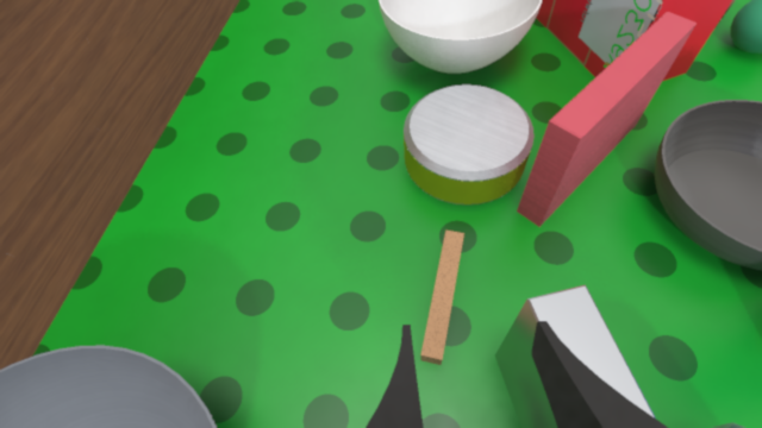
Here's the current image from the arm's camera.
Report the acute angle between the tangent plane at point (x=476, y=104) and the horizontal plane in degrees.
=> 0
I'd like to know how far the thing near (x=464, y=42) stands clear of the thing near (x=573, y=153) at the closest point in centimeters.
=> 7.4
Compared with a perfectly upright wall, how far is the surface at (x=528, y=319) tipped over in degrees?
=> 0
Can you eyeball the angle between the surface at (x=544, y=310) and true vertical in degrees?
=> 90
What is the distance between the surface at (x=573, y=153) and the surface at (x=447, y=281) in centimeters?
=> 9.7
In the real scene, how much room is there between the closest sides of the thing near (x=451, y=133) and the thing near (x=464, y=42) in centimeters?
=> 1.9
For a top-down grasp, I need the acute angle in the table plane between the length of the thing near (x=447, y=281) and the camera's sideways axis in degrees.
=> 76
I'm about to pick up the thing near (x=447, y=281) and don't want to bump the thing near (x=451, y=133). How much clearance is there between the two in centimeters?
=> 2.5
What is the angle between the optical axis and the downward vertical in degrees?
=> 33
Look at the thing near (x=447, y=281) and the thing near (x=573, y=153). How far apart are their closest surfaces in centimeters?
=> 4.3
